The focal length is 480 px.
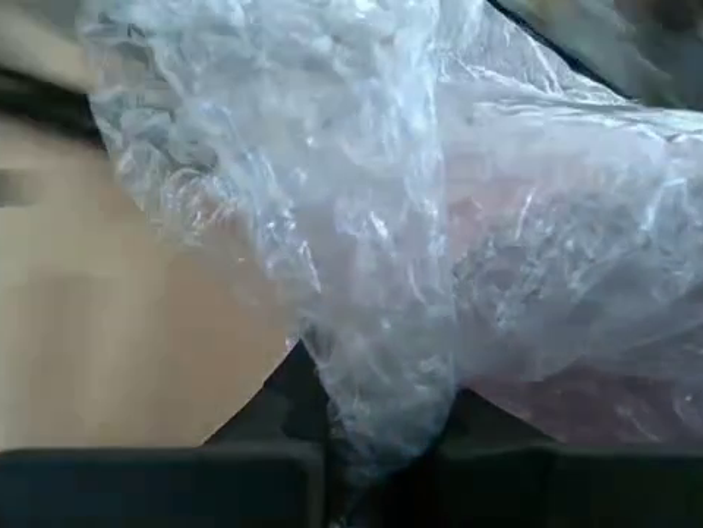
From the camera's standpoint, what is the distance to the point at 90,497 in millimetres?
33

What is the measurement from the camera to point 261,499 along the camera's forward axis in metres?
0.034

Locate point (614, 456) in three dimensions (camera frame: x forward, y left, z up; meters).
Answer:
(0.036, -0.019, -0.014)

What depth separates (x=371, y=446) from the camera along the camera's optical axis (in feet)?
0.247

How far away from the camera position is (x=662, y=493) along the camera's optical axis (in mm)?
37

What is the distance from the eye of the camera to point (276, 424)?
0.198 ft

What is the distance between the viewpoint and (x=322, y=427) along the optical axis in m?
0.062

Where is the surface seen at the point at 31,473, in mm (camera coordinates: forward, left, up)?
(32, 23, -15)

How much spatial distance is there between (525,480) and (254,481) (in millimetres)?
23

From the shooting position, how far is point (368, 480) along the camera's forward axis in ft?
0.255

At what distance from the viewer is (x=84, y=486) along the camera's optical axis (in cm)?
3.2

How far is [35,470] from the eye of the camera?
3.2 cm

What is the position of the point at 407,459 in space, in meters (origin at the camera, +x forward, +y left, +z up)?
(0.069, -0.008, -0.028)
